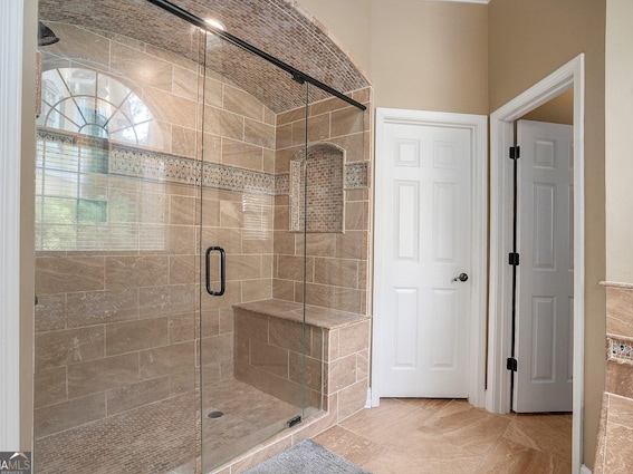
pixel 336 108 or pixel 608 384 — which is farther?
pixel 336 108

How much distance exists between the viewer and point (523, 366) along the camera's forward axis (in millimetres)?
2295

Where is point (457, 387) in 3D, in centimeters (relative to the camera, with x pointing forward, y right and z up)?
(248, 107, -114)

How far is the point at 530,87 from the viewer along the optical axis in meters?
2.01

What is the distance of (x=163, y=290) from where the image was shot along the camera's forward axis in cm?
222

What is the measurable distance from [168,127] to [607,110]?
98.3 inches

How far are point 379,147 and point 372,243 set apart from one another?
2.32ft

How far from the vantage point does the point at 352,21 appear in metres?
2.31

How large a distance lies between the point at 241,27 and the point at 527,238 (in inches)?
93.0

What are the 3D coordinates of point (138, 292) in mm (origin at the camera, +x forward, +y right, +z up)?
(2166, -1171, -368)

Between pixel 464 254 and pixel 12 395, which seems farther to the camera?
pixel 464 254

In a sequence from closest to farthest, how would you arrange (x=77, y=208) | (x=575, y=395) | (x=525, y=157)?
(x=575, y=395) < (x=77, y=208) < (x=525, y=157)

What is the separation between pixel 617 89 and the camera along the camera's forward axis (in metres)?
1.41

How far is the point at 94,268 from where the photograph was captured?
201 centimetres

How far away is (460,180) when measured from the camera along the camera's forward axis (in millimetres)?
2465

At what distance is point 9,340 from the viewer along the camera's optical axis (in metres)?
0.78

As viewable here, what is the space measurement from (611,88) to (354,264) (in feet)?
5.52

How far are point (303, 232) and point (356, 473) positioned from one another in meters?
1.54

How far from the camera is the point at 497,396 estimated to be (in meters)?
2.31

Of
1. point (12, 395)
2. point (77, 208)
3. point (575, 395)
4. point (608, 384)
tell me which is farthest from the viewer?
point (77, 208)

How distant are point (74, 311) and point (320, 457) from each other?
5.38 feet

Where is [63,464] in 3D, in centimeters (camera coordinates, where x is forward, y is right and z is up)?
(164, -126, -113)
